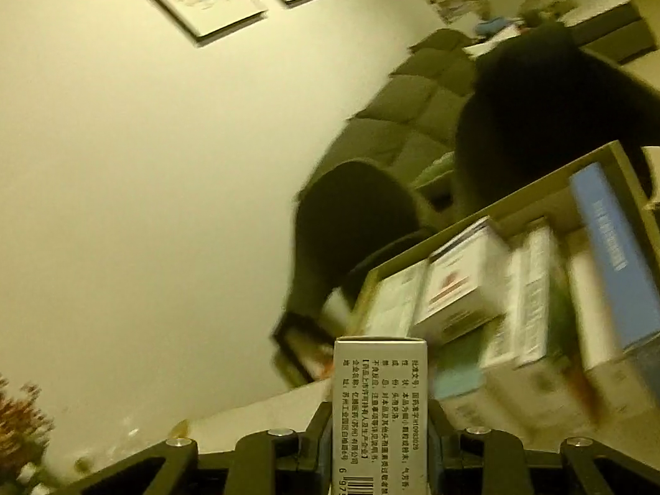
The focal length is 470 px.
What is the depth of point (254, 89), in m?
1.50
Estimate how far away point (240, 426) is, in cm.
67.6
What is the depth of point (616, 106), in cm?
70.3
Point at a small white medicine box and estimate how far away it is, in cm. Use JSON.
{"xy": [381, 431], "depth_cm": 11.2}
